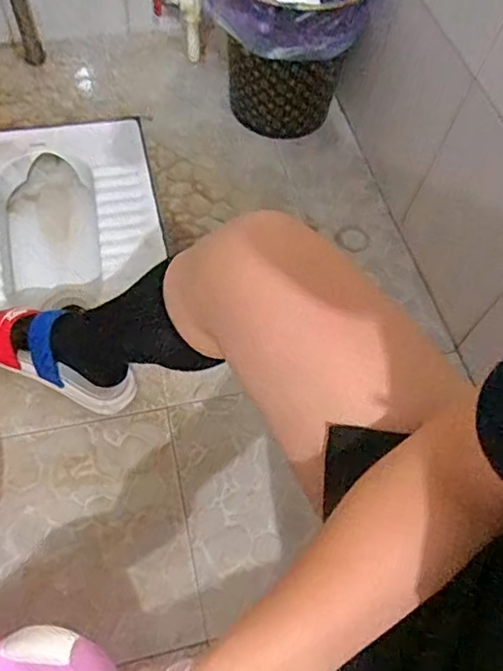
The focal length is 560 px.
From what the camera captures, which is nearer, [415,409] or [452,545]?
[452,545]

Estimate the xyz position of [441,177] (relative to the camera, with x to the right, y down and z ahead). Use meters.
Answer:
(0.281, -0.234, 0.820)

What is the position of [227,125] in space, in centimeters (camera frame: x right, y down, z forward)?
(-4.6, -40.4, 105.5)

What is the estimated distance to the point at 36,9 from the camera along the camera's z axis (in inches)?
42.56

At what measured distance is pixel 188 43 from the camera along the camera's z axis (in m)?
1.12

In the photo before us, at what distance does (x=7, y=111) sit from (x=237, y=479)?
81.4 cm

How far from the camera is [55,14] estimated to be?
1097 mm

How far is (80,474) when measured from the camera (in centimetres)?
73.5

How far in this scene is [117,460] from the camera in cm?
75.0

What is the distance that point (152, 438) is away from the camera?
2.517ft

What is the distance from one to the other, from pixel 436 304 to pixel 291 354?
0.53 m

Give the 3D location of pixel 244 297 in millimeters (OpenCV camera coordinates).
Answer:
(-5, -30, 431)

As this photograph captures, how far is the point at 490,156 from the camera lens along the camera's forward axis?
718 mm

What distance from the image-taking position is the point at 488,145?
0.71m

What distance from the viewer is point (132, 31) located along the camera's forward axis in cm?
114.6

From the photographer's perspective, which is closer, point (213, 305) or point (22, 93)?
point (213, 305)

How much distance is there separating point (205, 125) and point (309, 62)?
0.812 ft

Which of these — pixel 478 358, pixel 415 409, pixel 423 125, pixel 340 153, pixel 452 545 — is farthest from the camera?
pixel 340 153

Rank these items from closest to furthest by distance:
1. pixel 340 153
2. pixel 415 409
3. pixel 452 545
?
1. pixel 452 545
2. pixel 415 409
3. pixel 340 153

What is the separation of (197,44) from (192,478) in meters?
0.87

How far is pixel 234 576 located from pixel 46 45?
3.534 feet

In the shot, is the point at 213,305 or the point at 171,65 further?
the point at 171,65

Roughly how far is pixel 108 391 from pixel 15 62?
2.572 feet
